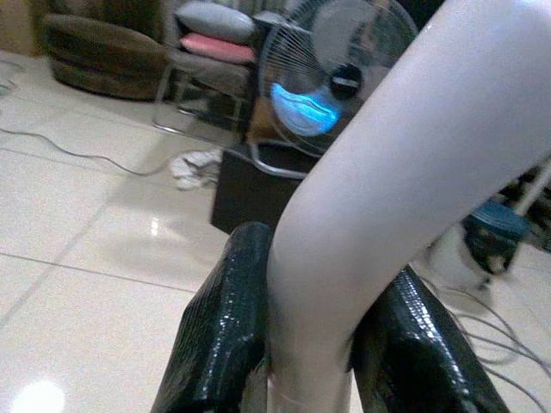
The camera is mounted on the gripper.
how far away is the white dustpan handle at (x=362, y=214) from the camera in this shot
Maybe 0.057 meters.

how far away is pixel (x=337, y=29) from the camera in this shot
Maybe 0.873 meters.

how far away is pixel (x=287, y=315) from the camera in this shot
Maybe 0.066 meters.

